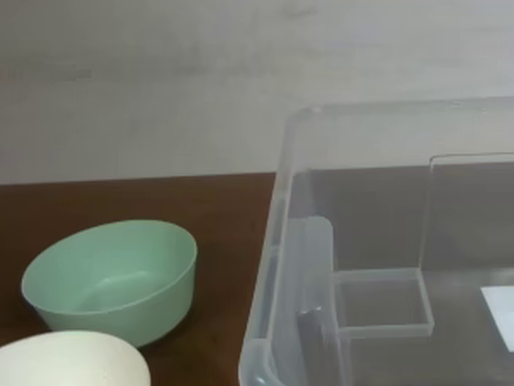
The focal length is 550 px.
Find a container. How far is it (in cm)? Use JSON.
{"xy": [503, 281], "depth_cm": 41.3}
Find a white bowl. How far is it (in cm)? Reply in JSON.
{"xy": [66, 371], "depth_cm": 31.5}
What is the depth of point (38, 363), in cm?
31.2
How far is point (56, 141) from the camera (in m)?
0.621
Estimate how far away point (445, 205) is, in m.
0.393
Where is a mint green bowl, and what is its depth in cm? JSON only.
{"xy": [109, 281], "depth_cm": 43.2}
